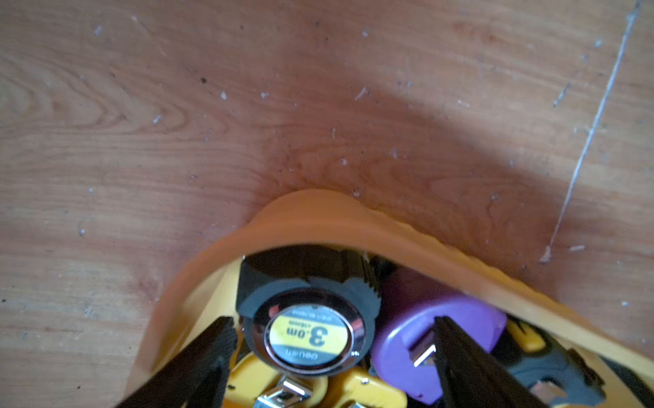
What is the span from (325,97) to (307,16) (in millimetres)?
32

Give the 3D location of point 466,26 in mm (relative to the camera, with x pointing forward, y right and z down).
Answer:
(106, 64, -75)

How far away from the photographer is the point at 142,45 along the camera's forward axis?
100mm

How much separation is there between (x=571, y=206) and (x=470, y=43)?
11.2cm

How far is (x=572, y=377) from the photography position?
118 mm

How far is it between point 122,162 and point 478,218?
0.643ft

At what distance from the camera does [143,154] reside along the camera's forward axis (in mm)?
114

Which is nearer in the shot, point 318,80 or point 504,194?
point 318,80

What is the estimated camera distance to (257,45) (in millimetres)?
103

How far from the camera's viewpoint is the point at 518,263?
14.8 centimetres

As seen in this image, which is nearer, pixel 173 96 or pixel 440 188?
pixel 173 96

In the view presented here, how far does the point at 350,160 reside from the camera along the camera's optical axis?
121 mm

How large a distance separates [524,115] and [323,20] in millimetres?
111

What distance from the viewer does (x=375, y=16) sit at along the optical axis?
10.3 cm

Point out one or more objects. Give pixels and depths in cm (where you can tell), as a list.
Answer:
- black tape measure (304, 283): 9.1 cm
- box (319, 218)

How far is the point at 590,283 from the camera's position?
15.7 cm

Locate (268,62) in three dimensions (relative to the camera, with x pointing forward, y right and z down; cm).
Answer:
(10.5, -2.8, -5.9)
